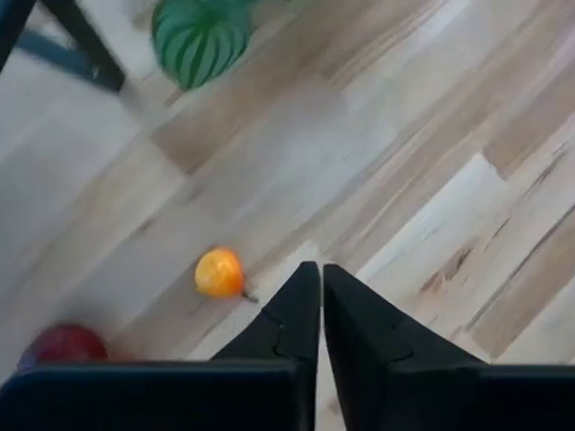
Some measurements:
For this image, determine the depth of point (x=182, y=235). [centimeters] 26.6 cm from the camera.
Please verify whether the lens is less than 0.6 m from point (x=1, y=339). yes
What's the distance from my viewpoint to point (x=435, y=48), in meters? About 0.292 m.
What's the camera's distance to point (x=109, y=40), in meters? 0.256 m, roughly.
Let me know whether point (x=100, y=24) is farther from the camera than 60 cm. no
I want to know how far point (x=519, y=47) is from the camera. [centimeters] It's 30.3 cm away.
